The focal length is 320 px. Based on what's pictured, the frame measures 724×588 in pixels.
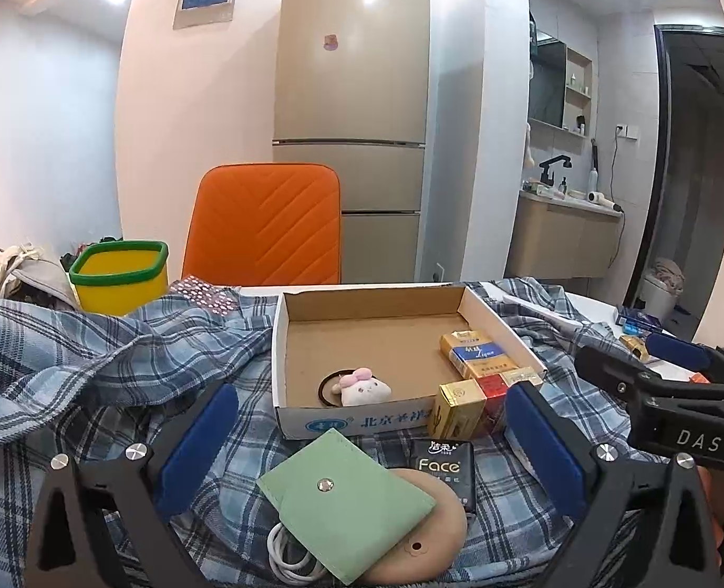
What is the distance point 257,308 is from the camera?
1.351 feet

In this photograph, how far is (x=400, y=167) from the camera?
104.8 cm

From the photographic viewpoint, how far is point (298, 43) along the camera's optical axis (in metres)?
0.797

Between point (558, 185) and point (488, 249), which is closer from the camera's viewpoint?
point (488, 249)

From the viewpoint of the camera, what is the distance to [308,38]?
79.4 centimetres

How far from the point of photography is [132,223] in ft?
4.565

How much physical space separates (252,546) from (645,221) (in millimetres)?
2174

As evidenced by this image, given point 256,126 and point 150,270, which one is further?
point 256,126

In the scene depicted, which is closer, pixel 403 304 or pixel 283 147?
pixel 403 304

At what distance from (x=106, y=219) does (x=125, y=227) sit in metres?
1.743

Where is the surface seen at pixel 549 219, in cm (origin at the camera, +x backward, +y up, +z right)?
(-129.6, 34.4, 87.1)

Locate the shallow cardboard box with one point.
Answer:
(288, 356)

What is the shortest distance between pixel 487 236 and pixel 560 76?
125.2cm

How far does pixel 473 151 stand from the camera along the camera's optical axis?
1.174m

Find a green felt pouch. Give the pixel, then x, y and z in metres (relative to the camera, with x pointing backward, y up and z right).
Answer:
[343, 503], at (-0.156, -0.119, -0.011)

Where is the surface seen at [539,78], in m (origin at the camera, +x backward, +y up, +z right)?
(-1.361, 1.263, 1.026)

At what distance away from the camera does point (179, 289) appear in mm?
371

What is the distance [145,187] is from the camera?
1330 mm

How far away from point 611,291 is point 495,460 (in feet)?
6.783
